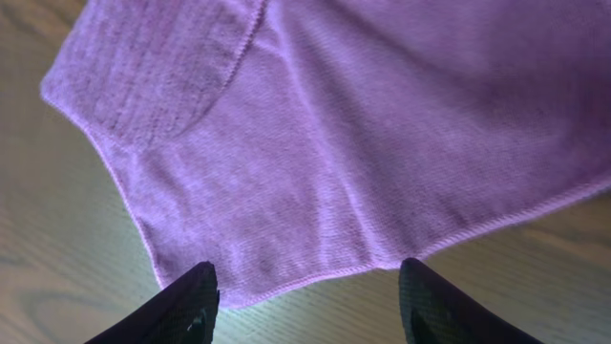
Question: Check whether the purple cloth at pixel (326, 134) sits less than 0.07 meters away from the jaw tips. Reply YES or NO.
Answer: NO

